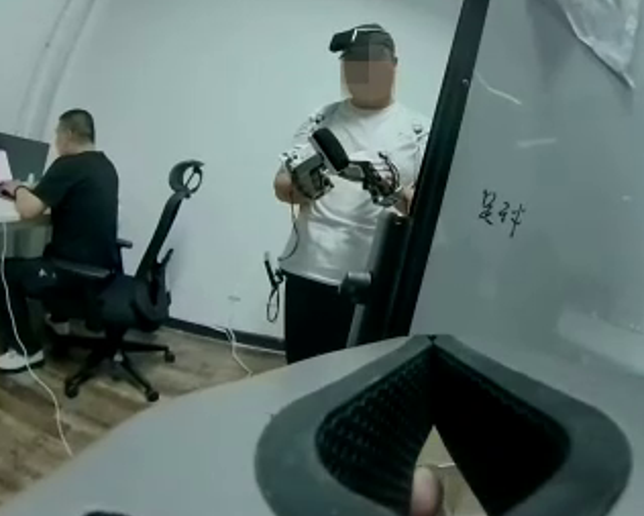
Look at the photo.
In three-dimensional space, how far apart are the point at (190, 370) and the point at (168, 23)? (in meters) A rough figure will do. Straight line: 2.10 m.
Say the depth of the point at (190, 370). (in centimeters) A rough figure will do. Estimated at 186 cm.
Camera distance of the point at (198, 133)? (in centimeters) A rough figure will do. It's 189 cm away.
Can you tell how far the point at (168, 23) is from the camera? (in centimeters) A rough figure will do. About 169 cm.
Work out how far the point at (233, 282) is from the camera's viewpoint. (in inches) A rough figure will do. Around 85 in.
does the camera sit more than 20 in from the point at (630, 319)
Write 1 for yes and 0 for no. 0
